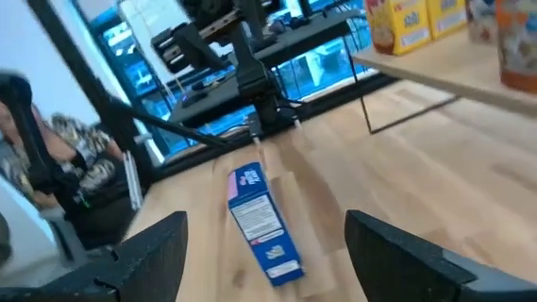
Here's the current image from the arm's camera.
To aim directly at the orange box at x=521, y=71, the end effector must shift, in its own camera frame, up.
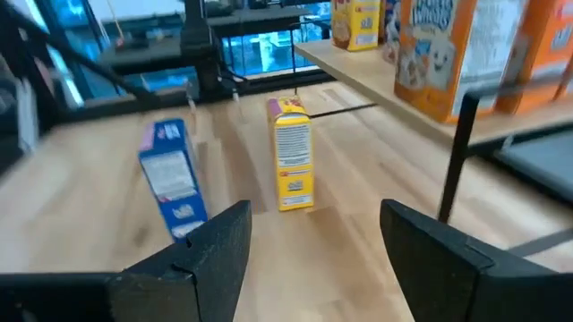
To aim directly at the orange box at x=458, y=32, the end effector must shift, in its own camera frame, up.
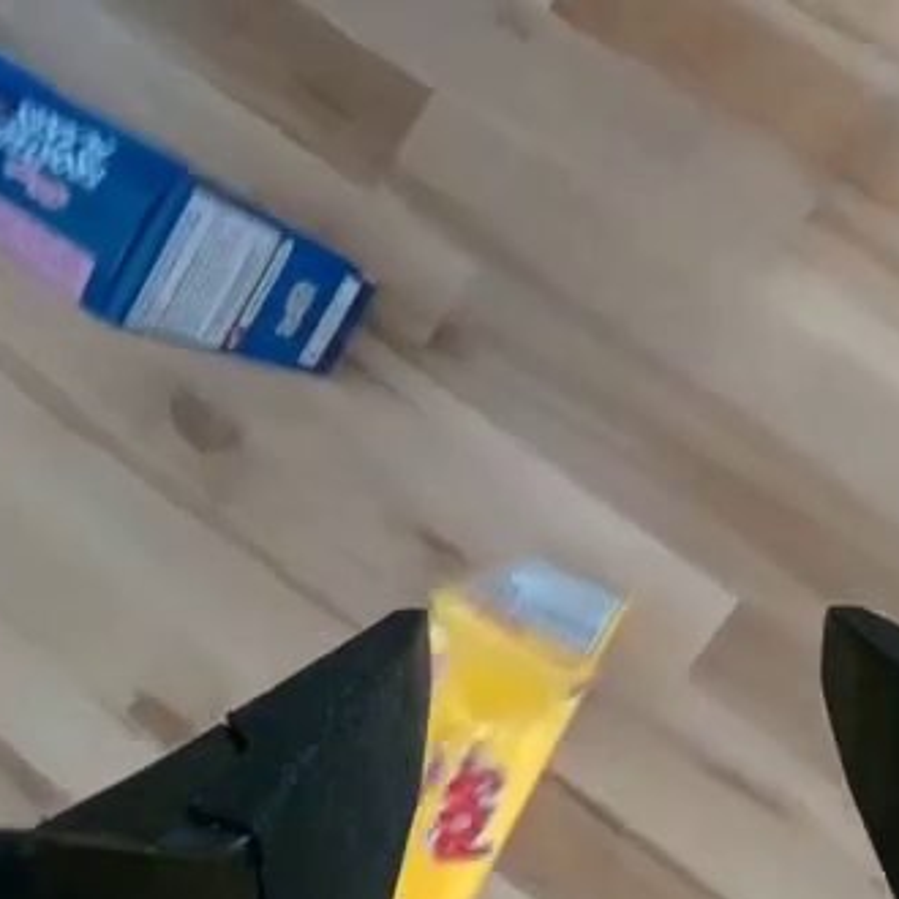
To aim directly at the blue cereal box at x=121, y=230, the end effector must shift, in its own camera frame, up.
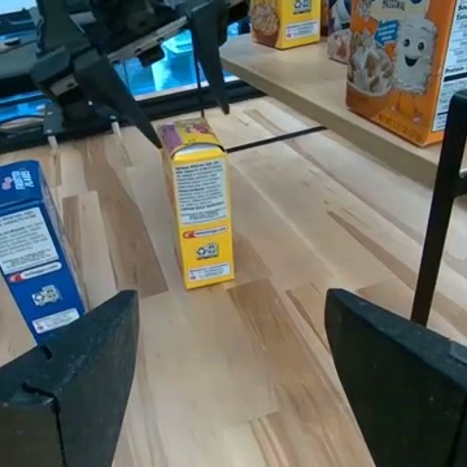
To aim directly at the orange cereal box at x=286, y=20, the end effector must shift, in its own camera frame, up.
